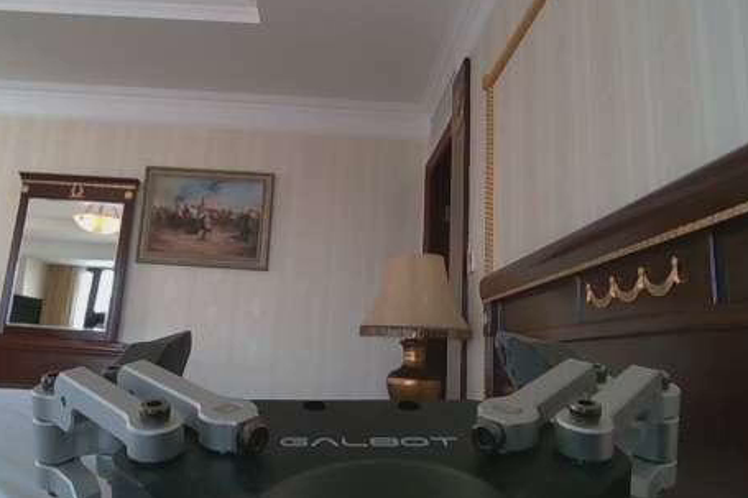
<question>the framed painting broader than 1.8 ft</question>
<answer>Yes</answer>
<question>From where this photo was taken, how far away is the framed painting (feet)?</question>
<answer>12.8 ft.</answer>
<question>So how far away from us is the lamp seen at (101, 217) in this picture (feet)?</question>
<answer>It's about 12.7 ft away.</answer>
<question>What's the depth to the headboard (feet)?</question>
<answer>The depth is 2.9 ft.</answer>
